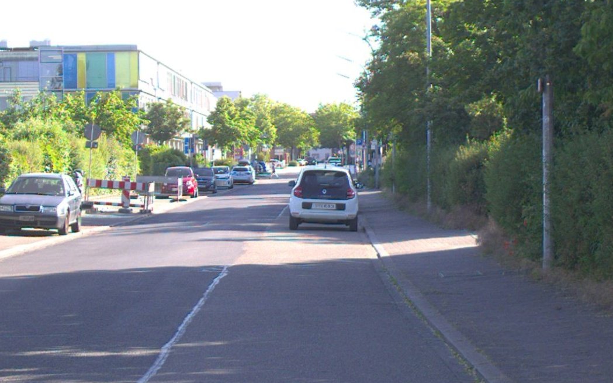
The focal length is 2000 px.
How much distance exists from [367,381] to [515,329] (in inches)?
151

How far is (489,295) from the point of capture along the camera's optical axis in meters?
20.9

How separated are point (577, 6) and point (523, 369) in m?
10.2

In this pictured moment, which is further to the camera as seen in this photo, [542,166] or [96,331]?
[542,166]

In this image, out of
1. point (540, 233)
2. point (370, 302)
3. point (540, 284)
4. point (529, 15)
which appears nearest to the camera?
point (370, 302)

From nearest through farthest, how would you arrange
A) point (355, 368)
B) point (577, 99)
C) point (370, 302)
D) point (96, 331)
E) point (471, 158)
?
point (355, 368) < point (96, 331) < point (370, 302) < point (577, 99) < point (471, 158)

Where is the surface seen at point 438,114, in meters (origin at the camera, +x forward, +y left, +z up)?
(61.93, -4.07, 2.34)

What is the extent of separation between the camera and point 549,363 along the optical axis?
47.3ft

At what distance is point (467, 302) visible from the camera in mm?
20328

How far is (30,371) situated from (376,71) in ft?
167

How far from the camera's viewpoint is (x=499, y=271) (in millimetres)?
25437

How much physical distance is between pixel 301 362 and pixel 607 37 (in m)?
8.53

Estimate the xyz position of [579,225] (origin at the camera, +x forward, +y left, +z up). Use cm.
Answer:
(2409, -327, -41)

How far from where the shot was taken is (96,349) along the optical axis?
51.9 feet

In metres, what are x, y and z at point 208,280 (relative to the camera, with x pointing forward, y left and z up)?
(24.49, 1.20, -1.08)

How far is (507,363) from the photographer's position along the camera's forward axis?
47.8 feet

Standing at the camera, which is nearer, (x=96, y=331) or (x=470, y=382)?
(x=470, y=382)

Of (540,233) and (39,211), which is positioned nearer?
(540,233)

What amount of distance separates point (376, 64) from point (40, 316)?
46.1m

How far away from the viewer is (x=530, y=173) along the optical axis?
94.6 feet

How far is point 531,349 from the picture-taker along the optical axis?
15.4 meters

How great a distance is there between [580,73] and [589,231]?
4.19m

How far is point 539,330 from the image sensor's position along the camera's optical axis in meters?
17.1
